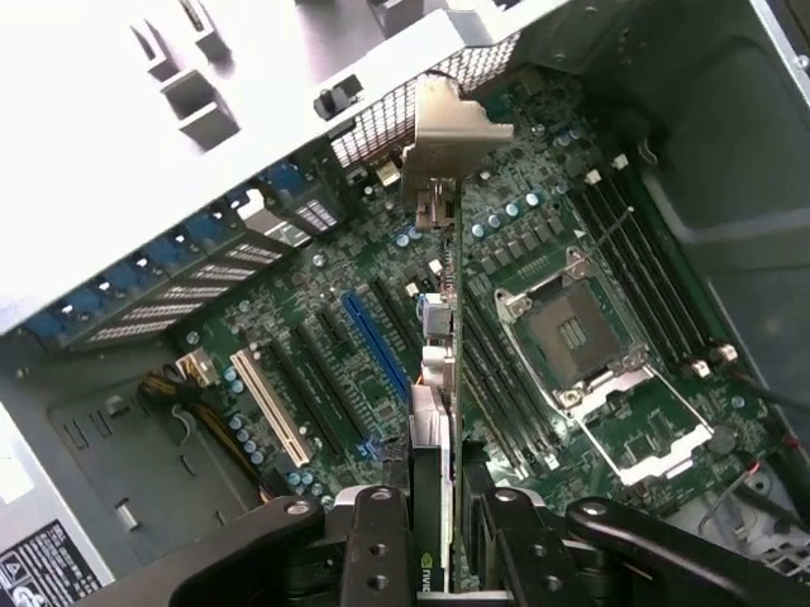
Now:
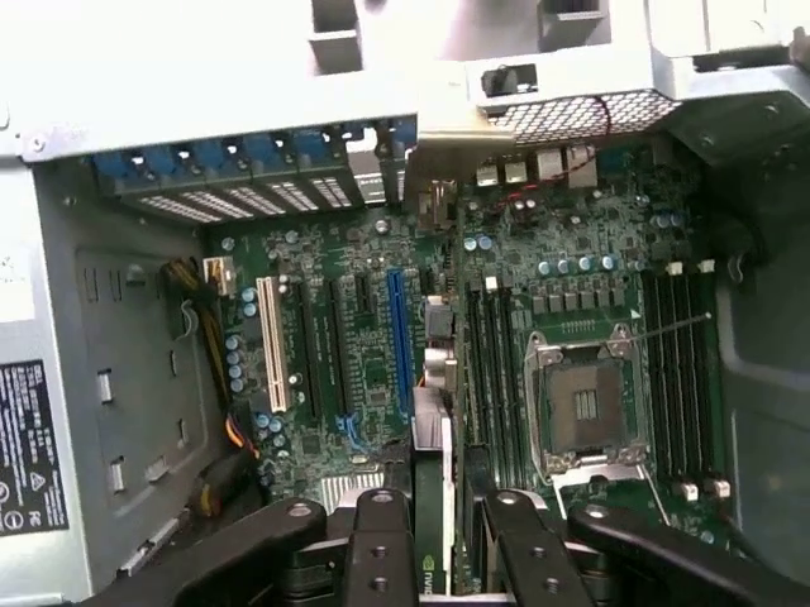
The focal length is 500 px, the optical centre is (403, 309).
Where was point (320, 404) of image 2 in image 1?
[337, 440]
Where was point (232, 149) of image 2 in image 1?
[142, 263]
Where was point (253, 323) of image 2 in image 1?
[246, 396]
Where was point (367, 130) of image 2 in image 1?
[250, 192]
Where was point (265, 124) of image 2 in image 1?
[150, 233]
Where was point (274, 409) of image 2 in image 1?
[298, 464]
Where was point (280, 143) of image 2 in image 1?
[181, 238]
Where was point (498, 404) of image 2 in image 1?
[493, 368]
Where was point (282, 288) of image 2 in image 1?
[257, 355]
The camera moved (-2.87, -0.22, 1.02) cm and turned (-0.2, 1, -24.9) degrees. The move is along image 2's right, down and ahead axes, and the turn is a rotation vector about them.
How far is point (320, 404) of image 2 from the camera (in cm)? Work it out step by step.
Match in image 1: (337, 440)
Lens distortion: small
With the camera's turn undone = (337, 440) rotated by (0.2, -1, 24.9) degrees = (280, 397)
Disparity in x = 280 − 320 = -40 px
Pixels from centre = 280 − 403 = -123 px
Depth = (focal length × move right − pixels from centre × move ahead) / disparity = (500 × (-2.87) − (-123) × 1.02) / (-40) = (-1435 − (-125.46)) / (-40) = -1309.54 / (-40) = 32.7 cm
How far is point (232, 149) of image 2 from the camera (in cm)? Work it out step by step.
Match in image 1: (142, 263)
Lens distortion: small
With the camera's turn undone = (142, 263) rotated by (0.2, -1, 24.9) degrees = (175, 152)
Disparity in x = 175 − 232 = -57 px
Pixels from centre = 175 − 403 = -228 px
Depth = (focal length × move right − pixels from centre × move ahead) / disparity = (500 × (-2.87) − (-228) × 1.02) / (-57) = (-1435 − (-232.56)) / (-57) = -1202.44 / (-57) = 21.1 cm
